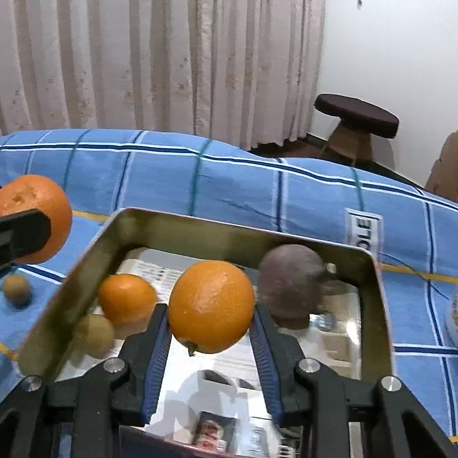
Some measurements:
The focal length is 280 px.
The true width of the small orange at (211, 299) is 3.4 centimetres.
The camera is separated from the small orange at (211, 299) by 10.2 centimetres.
